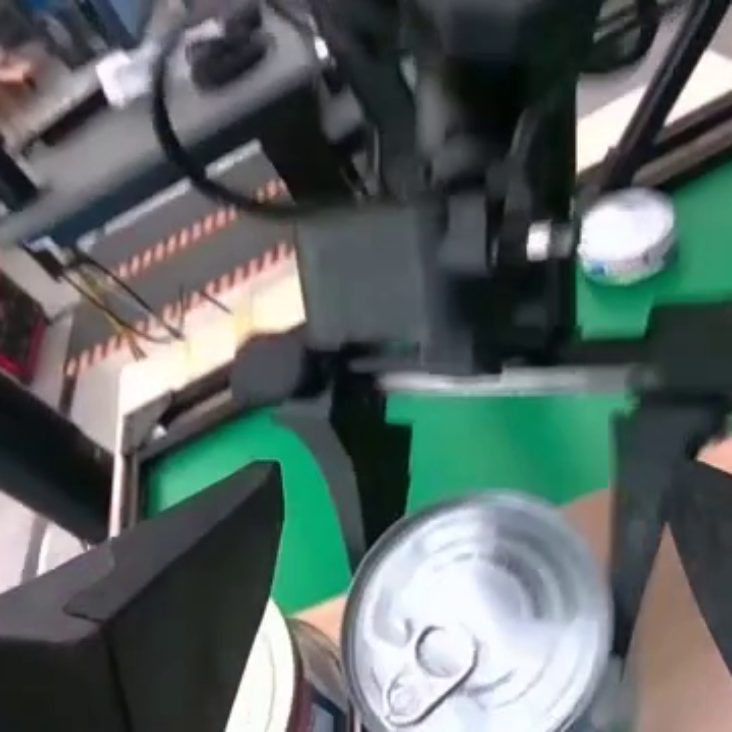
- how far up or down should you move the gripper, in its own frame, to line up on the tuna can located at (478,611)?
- down 8.0 cm
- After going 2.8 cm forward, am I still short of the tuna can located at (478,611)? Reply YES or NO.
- YES
